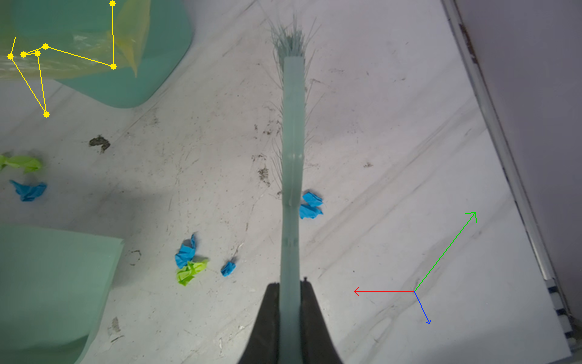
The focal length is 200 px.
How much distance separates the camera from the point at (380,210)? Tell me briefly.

29.7 centimeters or so.

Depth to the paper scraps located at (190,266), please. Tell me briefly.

27.8 centimeters from the camera.

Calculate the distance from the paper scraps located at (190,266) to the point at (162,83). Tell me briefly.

26.1 centimeters

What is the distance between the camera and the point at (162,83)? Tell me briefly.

Around 31.9 centimeters.

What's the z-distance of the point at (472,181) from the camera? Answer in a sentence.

I'd estimate 30.2 centimeters.

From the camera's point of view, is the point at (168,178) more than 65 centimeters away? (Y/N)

N

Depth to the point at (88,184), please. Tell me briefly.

About 30.4 centimeters from the camera.

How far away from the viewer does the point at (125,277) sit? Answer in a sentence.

The camera is 28.7 centimeters from the point at (125,277).

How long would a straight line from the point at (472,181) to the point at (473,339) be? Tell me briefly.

Best guess: 20.2 centimeters.

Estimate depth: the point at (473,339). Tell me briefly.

Depth: 27.4 centimeters.

